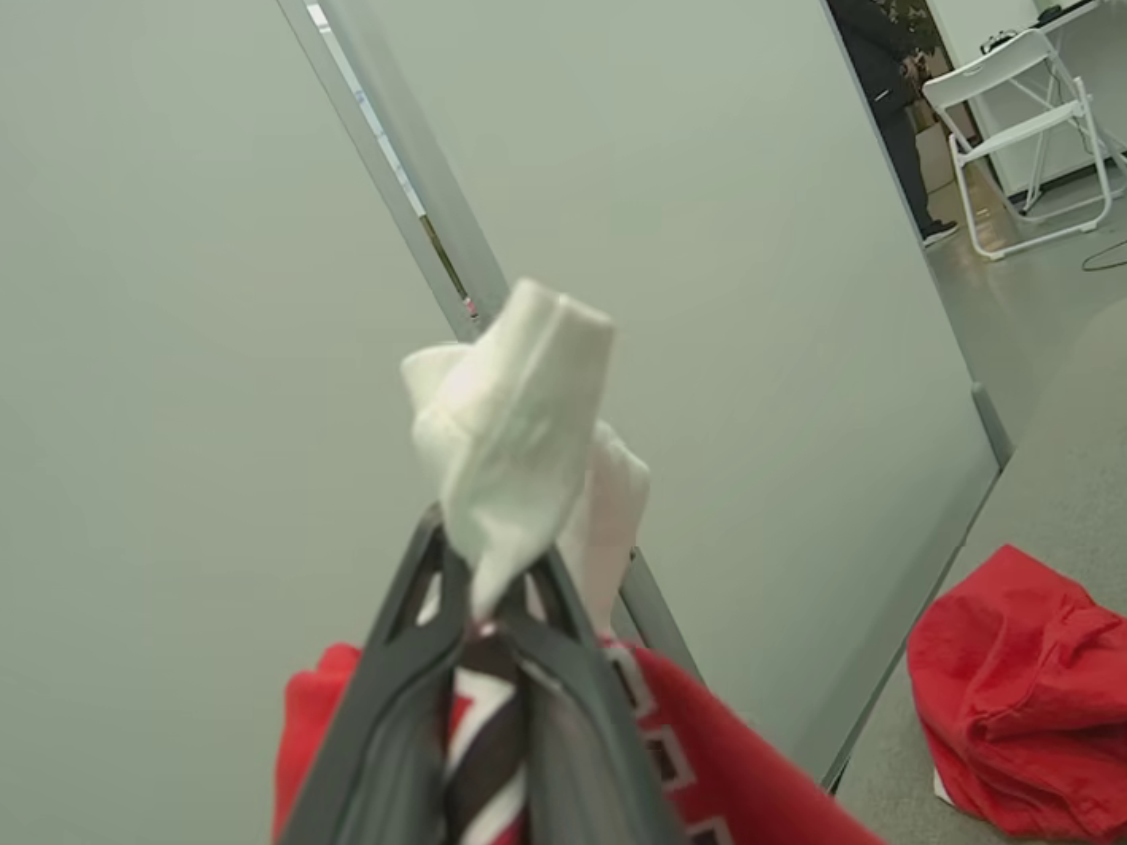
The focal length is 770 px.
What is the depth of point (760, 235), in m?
1.05
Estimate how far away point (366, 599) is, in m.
0.61
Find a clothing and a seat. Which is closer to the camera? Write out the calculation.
Clothing: at (1083, 701), depth: about 39.2 cm
Seat: at (1026, 53), depth: about 271.1 cm
Depths: 39.2 < 271.1
Answer: clothing
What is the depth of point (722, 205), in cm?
101.0
